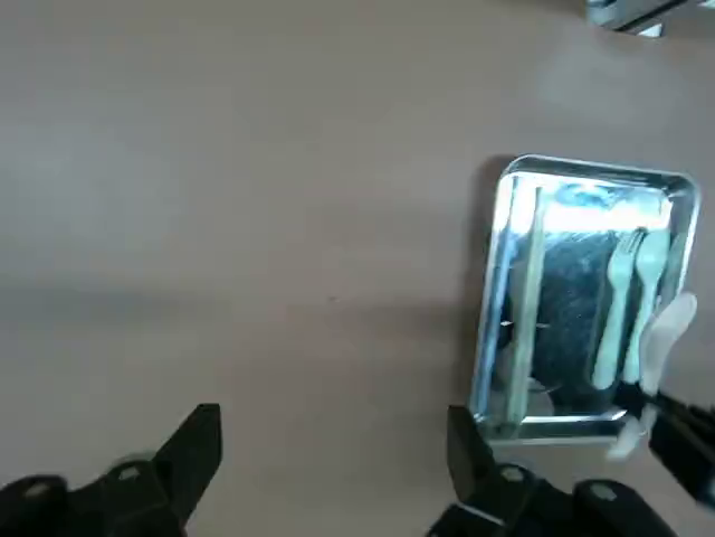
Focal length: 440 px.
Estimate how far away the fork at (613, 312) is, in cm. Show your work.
Actual span: about 15.8 cm
Endpoints: (598, 389), (629, 233)
Apparent span = sqrt((629 - 598)^2 + (389 - 233)^2) = 159 px
Depth = focal length * actual span / apparent span = 440 * 15.8 / 159 = 43.7 cm
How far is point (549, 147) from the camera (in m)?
0.391
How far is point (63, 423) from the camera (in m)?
0.352
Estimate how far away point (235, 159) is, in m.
0.344
